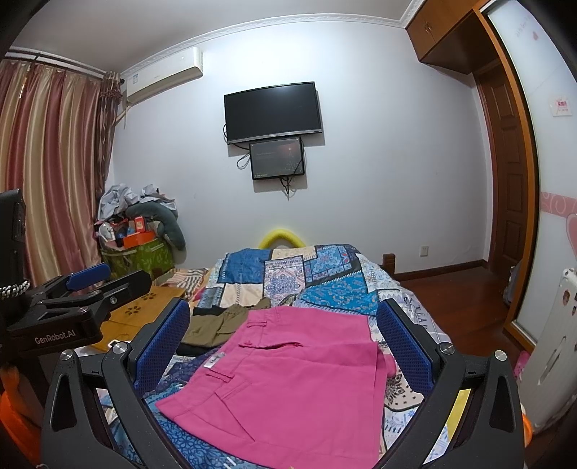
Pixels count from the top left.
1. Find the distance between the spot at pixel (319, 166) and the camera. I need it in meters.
about 1.65 m
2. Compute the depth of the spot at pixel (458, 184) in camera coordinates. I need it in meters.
about 1.54 m
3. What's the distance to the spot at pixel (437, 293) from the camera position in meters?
about 1.51 m
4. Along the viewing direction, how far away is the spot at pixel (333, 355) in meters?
about 0.36 m
